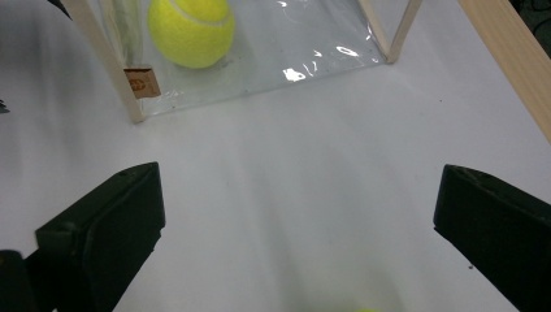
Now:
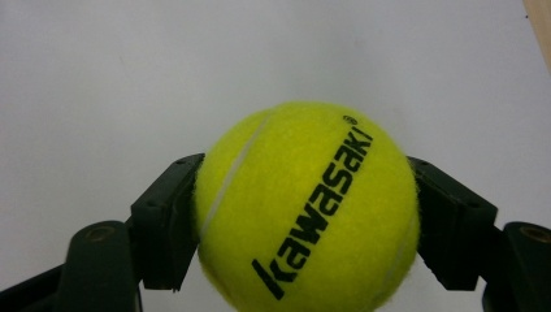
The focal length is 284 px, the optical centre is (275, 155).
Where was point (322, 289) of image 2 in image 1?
out of view
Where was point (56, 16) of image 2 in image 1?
[184, 149]
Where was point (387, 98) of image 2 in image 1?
hidden
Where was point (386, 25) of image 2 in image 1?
[440, 162]
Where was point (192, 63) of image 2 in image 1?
[284, 189]
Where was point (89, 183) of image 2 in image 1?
[188, 292]
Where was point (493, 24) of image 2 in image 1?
[531, 164]
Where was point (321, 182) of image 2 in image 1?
out of view
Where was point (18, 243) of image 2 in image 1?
out of view
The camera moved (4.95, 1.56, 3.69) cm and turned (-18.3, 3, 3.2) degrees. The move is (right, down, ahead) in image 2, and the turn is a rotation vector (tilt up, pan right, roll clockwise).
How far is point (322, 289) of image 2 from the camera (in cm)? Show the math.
Same point in image 1: out of view, so can't triangulate
Depth by eye ≈ 6.2 cm
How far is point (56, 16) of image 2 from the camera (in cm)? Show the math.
Same point in image 1: (184, 149)
Lens distortion: small
Corrected for the turn = (184, 149) rotated by (18.3, -3, -3.2) degrees = (158, 59)
Shift in x = 158 − 56 = 102 px
Pixels from centre = 158 − 275 = -117 px
Depth = (focal length × move right − pixels from centre × move ahead) ÷ shift = (284 × 4.95 − (-117) × 3.69) ÷ 102 = (1405.8 − (-431.73)) ÷ 102 = 1837.53 ÷ 102 = 18.0 cm
